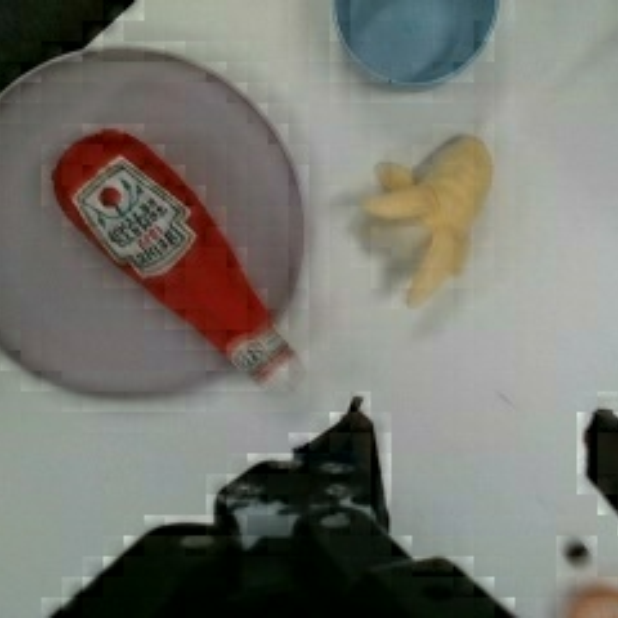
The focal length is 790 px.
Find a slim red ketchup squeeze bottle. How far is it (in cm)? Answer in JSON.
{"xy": [166, 251], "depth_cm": 51.4}
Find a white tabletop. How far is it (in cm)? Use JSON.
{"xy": [547, 323], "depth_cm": 55.8}
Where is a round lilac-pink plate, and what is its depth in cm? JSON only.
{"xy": [16, 310], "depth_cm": 54.8}
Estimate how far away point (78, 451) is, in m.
0.556
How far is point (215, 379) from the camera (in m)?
0.556
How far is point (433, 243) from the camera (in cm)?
54.3
